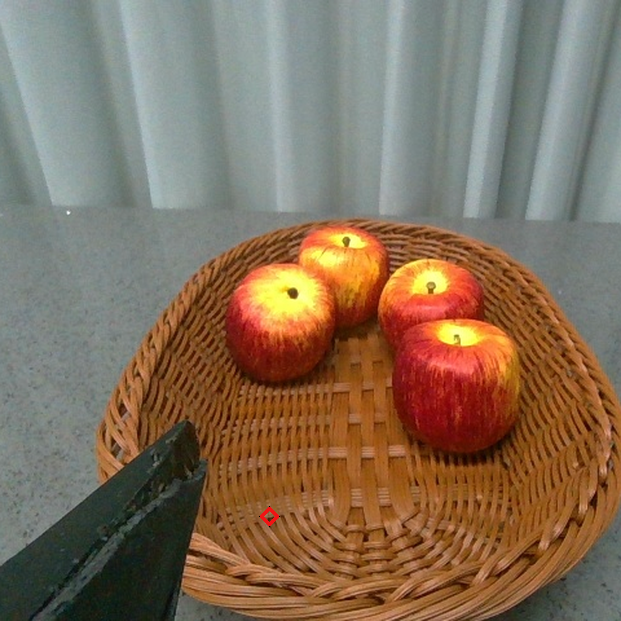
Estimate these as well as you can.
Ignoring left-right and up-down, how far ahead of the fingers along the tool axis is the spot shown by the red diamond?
3.4 inches.
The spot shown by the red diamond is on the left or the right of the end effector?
Left.
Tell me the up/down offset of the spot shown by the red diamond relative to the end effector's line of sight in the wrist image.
5.3 inches down.
